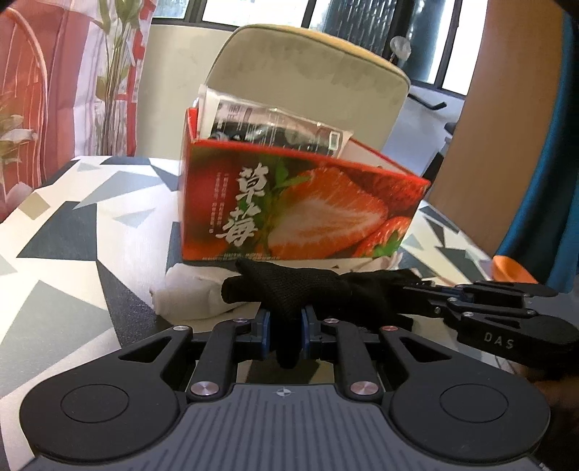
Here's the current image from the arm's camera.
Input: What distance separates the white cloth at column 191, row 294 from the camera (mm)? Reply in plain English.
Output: I'd estimate 205 millimetres.
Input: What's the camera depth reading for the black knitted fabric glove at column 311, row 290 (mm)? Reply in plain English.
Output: 152 millimetres, roughly.
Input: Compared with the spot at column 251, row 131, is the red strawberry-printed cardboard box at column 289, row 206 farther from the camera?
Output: no
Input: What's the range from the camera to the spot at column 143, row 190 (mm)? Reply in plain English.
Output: Estimated at 384 millimetres.
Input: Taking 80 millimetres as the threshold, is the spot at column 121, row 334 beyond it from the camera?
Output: yes
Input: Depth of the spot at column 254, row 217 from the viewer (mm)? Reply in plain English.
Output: About 272 millimetres.
